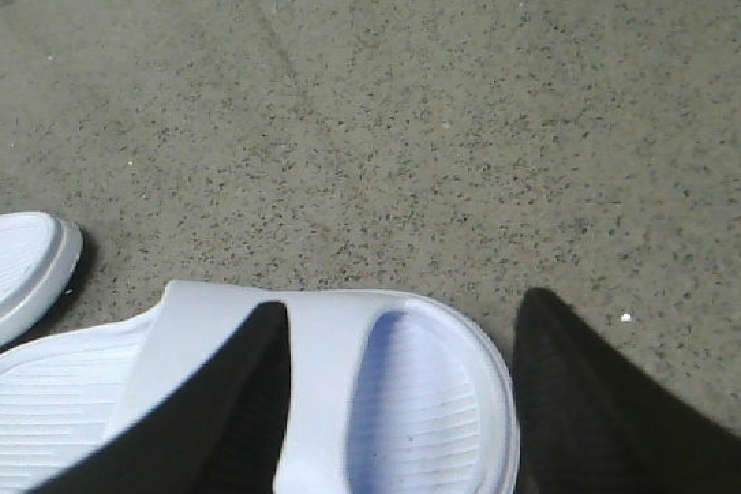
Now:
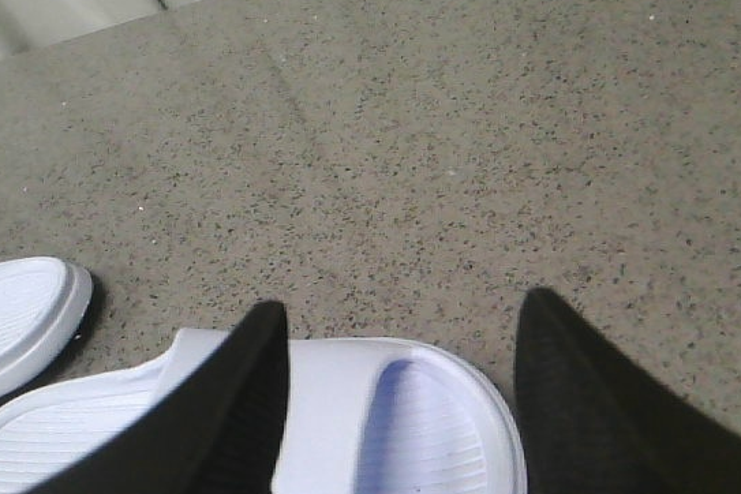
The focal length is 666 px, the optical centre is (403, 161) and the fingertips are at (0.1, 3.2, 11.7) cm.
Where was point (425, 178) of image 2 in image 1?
[419, 131]
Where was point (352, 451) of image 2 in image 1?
[345, 403]
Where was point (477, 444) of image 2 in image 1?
[470, 393]
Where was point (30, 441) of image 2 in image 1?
[22, 394]
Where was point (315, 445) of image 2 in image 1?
[308, 395]
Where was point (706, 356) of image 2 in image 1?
[701, 306]
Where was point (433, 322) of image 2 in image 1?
[426, 275]
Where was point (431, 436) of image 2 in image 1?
[424, 385]
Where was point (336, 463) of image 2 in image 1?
[329, 412]
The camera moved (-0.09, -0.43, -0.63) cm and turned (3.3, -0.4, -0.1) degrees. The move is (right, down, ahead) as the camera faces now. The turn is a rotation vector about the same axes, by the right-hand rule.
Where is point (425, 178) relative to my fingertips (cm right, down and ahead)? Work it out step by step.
Same point in image 1: (419, 131)
Lens distortion: small
With the camera's turn undone = (419, 131) rotated by (-3.3, 0.4, 0.1) degrees = (424, 169)
Shift in y = 169 - 178 = -9 px, too small to triangulate
Estimated depth ≈ 35.1 cm
Right of the camera = (x - centre x) × depth / focal length = (425 - 403) × 35.1 / 666 = 1.2 cm
Down from the camera = (y - centre y) × depth / focal length = (178 - 161) × 35.1 / 666 = 0.9 cm
From the fingertips = (right, down, depth) - fingertips = (1.2, 0.9, 35.1) - (0.1, 3.2, 11.7) = (1.1, -2.3, 23.4) cm
If I closed now, would that point be between the fingertips? no
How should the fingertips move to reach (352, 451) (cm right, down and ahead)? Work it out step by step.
Same point in image 1: (345, 403)
Lens distortion: small
With the camera's turn undone = (345, 403) rotated by (-3.3, 0.4, 0.1) degrees = (348, 447)
Shift in x = 348 - 352 = -4 px, too small to triangulate
Estimated depth ≈ 21.2 cm
Right of the camera = (x - centre x) × depth / focal length = (352 - 403) × 21.2 / 666 = -1.6 cm
Down from the camera = (y - centre y) × depth / focal length = (451 - 161) × 21.2 / 666 = 9.2 cm
From the fingertips = (right, down, depth) - fingertips = (-1.6, 9.2, 21.2) - (0.1, 3.2, 11.7) = (-1.7, 6.0, 9.5) cm
If I closed now, would that point be between the fingertips? no
